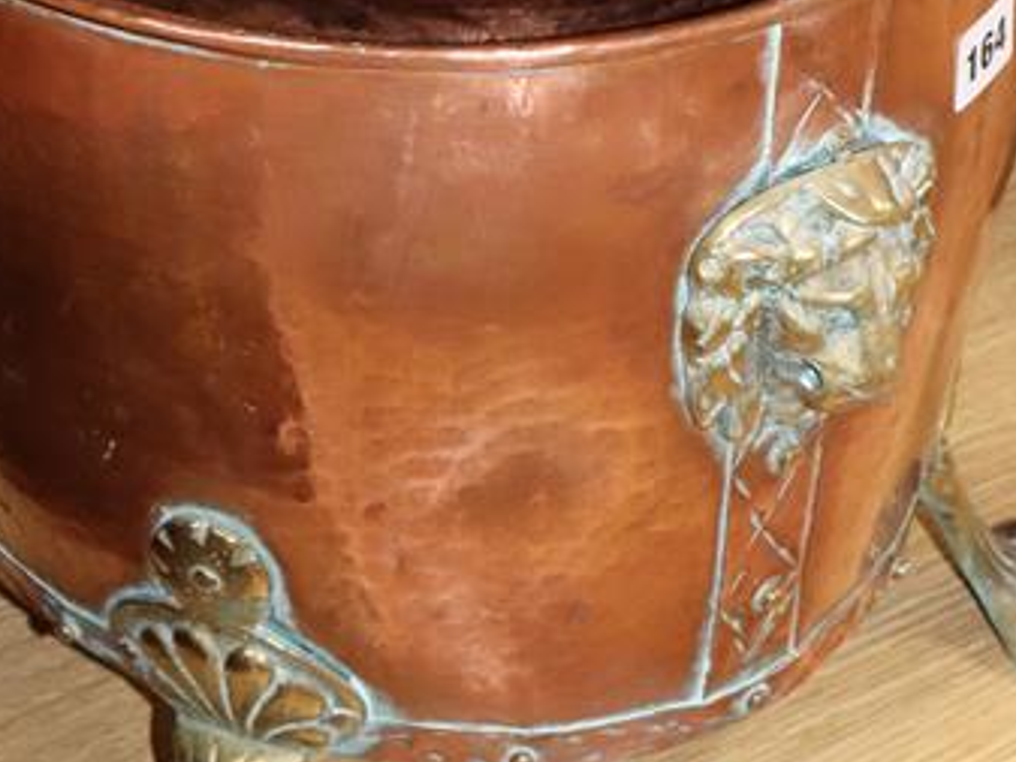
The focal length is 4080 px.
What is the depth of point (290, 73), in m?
1.077
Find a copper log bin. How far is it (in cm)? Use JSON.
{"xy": [402, 353], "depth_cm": 111.0}
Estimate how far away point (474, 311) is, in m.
1.103
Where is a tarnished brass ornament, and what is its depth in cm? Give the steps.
Pixel: (806, 296)
Endpoints: (713, 447), (905, 137)
Apparent size = sqrt((905 - 713)**2 + (447 - 137)**2) = 365 px
Physical size ~ 10.1 cm
Distance = focal length * physical size / apparent size = 4080 * 10.1 / 365 = 112.9 cm
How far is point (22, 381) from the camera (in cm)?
116.8
